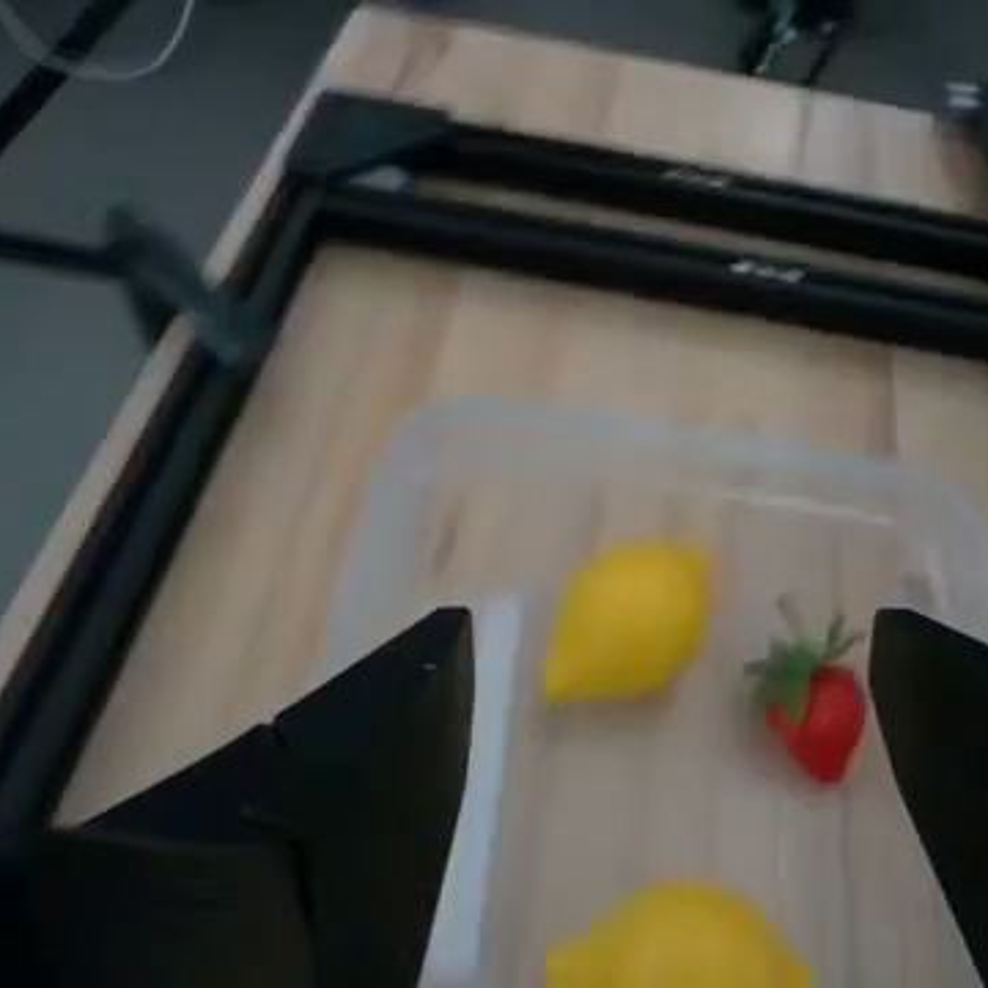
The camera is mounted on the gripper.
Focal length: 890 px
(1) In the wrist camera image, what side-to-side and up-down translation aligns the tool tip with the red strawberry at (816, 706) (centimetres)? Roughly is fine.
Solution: Right 6 centimetres, down 9 centimetres
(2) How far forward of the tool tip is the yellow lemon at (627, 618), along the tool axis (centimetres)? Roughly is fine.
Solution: 14 centimetres
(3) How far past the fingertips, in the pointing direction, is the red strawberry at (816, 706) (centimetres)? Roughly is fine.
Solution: 13 centimetres
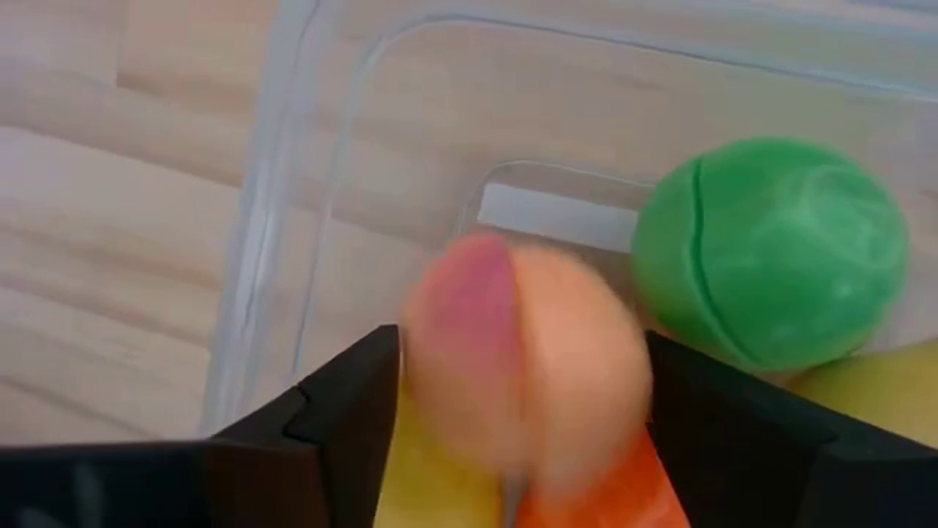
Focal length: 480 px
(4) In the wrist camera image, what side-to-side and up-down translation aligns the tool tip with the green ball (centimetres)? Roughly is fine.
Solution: Right 5 centimetres, up 3 centimetres
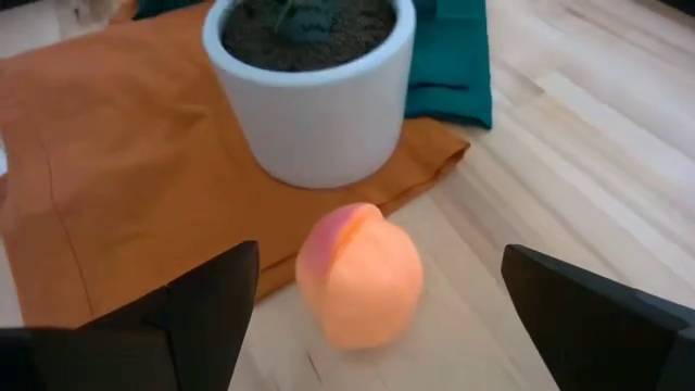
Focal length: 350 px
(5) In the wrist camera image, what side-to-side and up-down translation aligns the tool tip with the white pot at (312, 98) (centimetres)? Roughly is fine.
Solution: Left 2 centimetres, up 4 centimetres
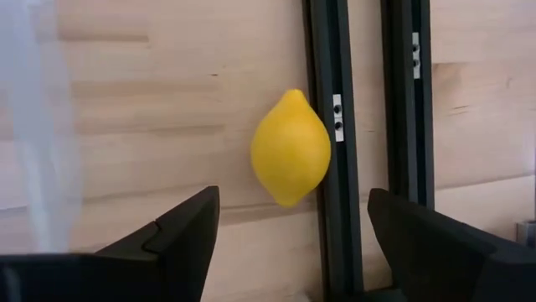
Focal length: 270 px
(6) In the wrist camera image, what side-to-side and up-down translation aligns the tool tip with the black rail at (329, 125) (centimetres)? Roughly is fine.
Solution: Right 3 centimetres, up 1 centimetre
